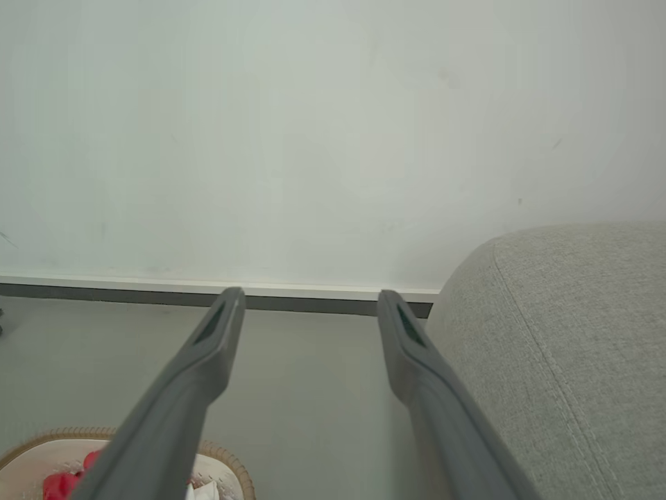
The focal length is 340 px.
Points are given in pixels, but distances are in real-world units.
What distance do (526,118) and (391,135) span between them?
0.607 ft

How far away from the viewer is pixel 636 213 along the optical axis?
544mm

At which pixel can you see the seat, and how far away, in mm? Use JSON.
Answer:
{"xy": [599, 334], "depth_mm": 206}

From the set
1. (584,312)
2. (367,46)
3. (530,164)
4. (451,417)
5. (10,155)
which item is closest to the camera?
(451,417)

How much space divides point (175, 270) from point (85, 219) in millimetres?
197

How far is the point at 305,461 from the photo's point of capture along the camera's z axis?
46.0 centimetres

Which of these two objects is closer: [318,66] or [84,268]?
[318,66]

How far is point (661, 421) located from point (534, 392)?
59mm

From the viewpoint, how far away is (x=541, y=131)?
498mm

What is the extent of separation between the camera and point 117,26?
473mm

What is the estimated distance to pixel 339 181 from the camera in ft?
1.856

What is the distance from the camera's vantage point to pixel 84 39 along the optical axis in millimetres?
484

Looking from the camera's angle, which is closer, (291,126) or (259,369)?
(291,126)

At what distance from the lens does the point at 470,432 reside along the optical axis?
2.47 inches

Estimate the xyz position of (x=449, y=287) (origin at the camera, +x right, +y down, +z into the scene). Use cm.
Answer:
(12.1, 3.9, 35.6)

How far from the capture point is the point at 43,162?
593mm

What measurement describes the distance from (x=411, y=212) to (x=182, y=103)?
400 mm

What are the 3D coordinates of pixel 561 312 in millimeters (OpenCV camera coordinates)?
(154, 42, 230)
